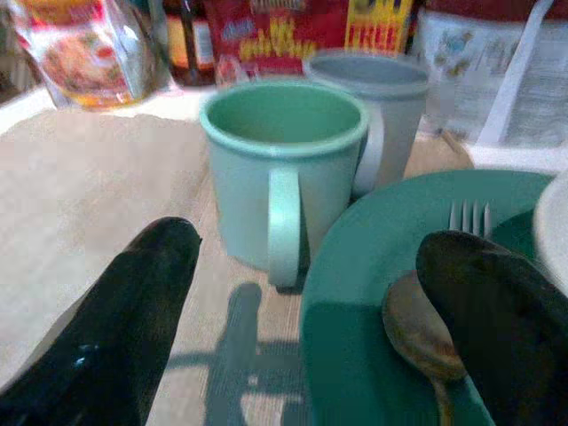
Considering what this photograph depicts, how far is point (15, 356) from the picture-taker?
0.522 feet

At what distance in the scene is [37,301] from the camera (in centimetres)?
18.1

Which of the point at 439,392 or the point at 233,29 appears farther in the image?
the point at 233,29

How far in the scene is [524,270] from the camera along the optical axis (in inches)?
2.78

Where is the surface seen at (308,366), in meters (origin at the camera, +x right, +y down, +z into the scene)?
(0.009, 0.058, 0.131)

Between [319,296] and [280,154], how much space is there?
6.2cm

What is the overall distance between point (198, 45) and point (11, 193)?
230mm

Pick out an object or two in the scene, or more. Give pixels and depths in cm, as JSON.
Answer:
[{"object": "green mug", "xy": [282, 169], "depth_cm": 14.8}, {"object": "teal plate", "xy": [373, 356], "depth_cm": 14.6}]

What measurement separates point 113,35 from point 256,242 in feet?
0.898

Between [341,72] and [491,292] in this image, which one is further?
[341,72]

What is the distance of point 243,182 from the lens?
161 millimetres

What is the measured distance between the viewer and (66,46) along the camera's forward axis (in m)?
0.327

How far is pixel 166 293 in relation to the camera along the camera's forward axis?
0.248 feet

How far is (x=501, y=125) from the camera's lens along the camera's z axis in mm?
305

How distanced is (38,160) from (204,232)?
17.0 centimetres

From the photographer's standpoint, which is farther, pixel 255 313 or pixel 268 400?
pixel 255 313

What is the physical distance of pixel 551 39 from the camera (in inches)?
10.50

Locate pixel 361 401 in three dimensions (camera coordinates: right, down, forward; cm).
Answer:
(2.8, 7.0, 13.0)
